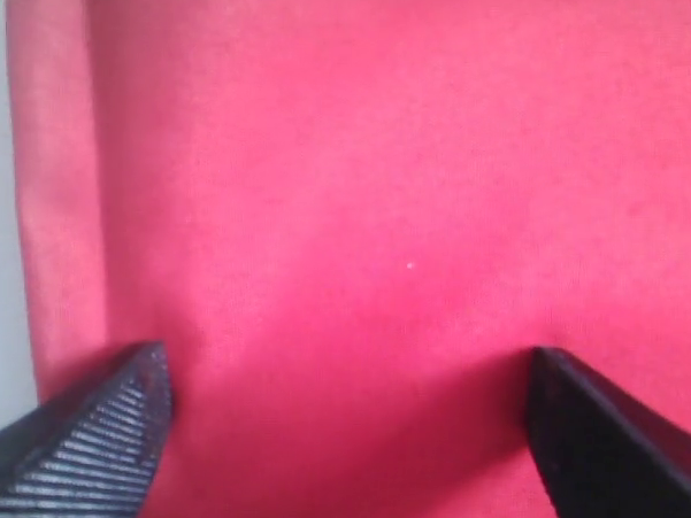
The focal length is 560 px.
(1) What depth does the camera see point (343, 164) at? Report lengths in inches. Answer in a sentence.
Solution: The camera sees point (343, 164) at a depth of 4.4 in.
(2) What's the camera's distance to point (594, 14)? Report lengths in inches. Answer in a sentence.
Solution: From the viewpoint of this photo, point (594, 14) is 4.2 in away.
(3) Tell me the distance from the viewpoint to point (304, 383). Report lengths in inches. Answer in a sentence.
Solution: As far as I can tell, point (304, 383) is 4.6 in from the camera.
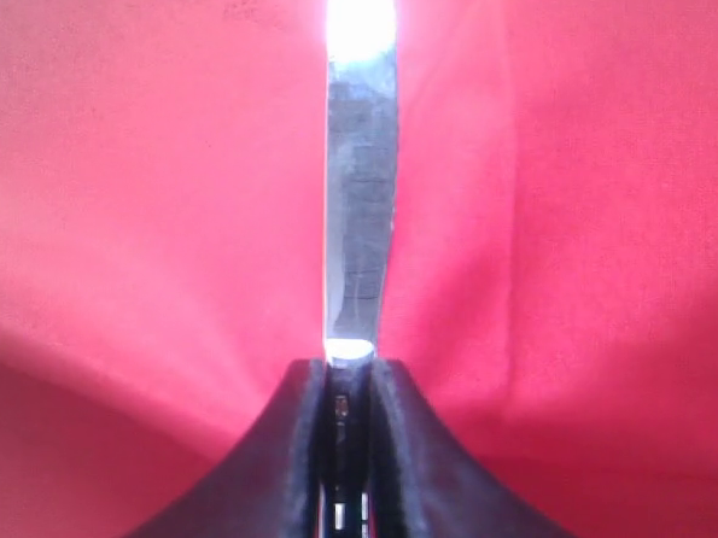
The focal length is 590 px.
(4) What depth does the camera see point (269, 513) at? Report lengths in inches. Answer in a sentence.
Solution: The camera sees point (269, 513) at a depth of 2.7 in.
(5) What's the camera's distance to point (383, 392)? Report lengths in inches. Answer in a sentence.
Solution: From the viewpoint of this photo, point (383, 392) is 3.9 in away.
(6) Tell me the distance from the viewpoint to point (460, 521). Report lengths in inches. Answer in a sentence.
Solution: As far as I can tell, point (460, 521) is 2.6 in from the camera.
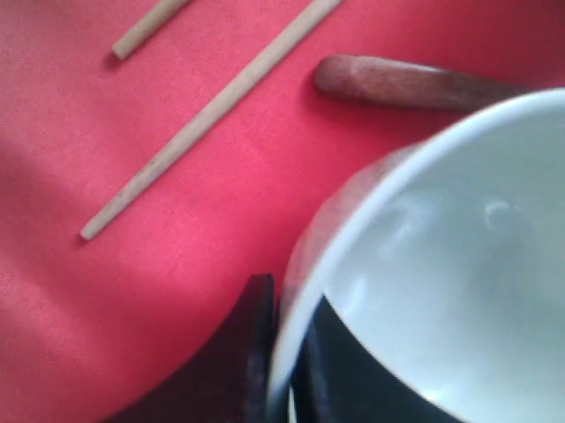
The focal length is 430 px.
(7) What depth does the camera see point (117, 307) at? Report lengths in inches. Answer in a sentence.
Solution: The camera sees point (117, 307) at a depth of 5.5 in.
(8) What's the camera's distance to point (353, 70)? Report lengths in inches. Answer in a sentence.
Solution: From the viewpoint of this photo, point (353, 70) is 5.3 in away.
(9) Tell me the distance from the viewpoint to point (189, 337). Report lengths in inches. Answer in a sentence.
Solution: As far as I can tell, point (189, 337) is 5.7 in from the camera.
